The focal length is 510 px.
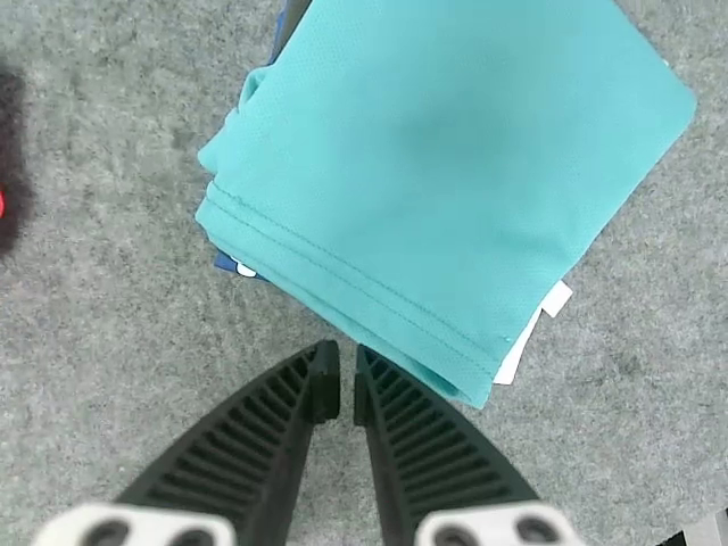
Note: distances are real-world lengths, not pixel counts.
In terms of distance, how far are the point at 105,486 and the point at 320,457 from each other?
113mm

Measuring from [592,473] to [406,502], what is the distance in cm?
25.7

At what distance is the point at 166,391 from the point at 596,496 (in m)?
0.249

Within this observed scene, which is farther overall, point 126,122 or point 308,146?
point 126,122

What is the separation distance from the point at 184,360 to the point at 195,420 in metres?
0.033

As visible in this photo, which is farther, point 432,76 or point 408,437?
point 432,76

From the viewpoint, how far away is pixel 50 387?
0.264m

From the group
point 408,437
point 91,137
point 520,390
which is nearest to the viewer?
point 408,437

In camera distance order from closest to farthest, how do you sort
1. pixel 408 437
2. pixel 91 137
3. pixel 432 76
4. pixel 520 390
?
pixel 408 437 < pixel 432 76 < pixel 91 137 < pixel 520 390

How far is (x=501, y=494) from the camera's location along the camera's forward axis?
0.285 ft

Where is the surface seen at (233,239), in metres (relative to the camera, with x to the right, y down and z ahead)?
(-0.057, -0.014, 0.209)

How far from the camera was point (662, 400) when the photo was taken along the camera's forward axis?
11.80 inches

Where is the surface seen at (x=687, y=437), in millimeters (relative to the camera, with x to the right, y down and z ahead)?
(184, 97, 303)

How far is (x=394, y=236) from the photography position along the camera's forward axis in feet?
0.656

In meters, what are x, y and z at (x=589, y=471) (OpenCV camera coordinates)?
(0.124, 0.115, 0.298)

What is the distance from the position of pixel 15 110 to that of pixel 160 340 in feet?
0.431

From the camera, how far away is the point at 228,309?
0.270 metres

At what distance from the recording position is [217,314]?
27.0 cm

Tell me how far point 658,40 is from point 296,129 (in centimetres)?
21.9

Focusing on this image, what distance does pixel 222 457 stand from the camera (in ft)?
0.301

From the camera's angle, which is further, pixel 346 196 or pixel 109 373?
pixel 109 373

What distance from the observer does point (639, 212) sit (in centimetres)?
29.0

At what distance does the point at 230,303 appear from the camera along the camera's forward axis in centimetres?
27.0
